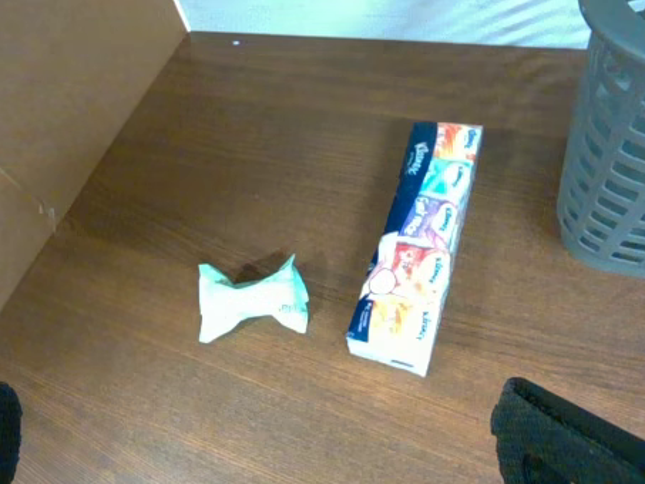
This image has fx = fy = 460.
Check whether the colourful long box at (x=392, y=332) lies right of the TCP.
Yes
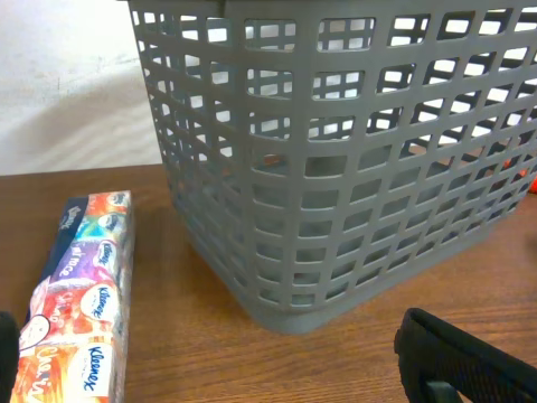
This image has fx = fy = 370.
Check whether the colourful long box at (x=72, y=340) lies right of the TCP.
No
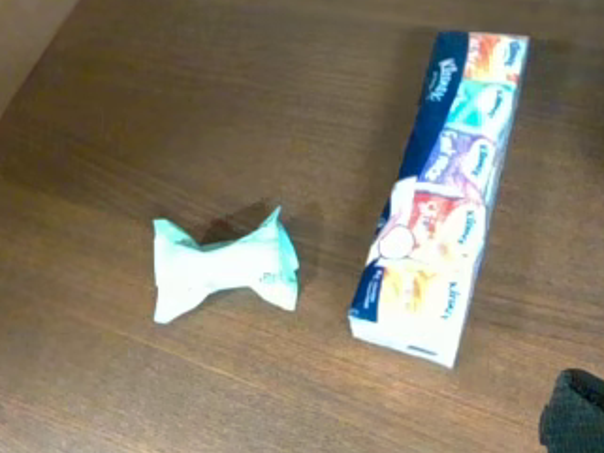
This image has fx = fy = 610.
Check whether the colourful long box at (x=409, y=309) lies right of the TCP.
Yes
